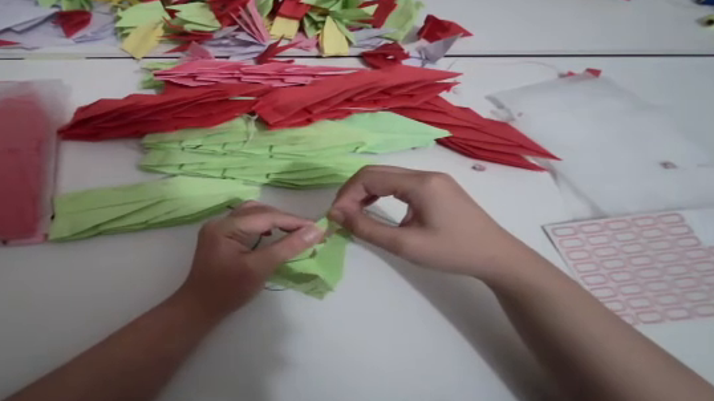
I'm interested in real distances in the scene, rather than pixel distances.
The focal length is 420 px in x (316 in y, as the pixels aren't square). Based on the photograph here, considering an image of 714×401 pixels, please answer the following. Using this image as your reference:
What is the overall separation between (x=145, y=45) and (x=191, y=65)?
0.420ft

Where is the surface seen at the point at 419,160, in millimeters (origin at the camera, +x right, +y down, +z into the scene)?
(63, -57, 465)

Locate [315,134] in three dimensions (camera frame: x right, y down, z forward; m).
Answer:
(-0.040, -0.084, 0.392)

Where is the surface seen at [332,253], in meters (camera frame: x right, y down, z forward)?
(-0.019, 0.051, 0.320)

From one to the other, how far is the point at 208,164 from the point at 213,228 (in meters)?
0.128

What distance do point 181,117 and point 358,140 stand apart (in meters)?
0.170

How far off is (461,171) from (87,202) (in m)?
0.377

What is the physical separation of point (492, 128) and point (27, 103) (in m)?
0.488

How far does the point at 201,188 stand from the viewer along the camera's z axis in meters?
0.368

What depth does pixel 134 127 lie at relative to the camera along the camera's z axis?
1.216 feet

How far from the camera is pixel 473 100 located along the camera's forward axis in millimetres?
535

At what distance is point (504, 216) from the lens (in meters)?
0.453

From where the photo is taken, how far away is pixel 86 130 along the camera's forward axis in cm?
36.8

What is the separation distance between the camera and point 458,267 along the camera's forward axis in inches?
10.68

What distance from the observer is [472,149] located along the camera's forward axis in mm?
467

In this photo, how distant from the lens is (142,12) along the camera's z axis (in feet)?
1.426

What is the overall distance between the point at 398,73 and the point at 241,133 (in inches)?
7.33

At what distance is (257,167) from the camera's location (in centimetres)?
39.4
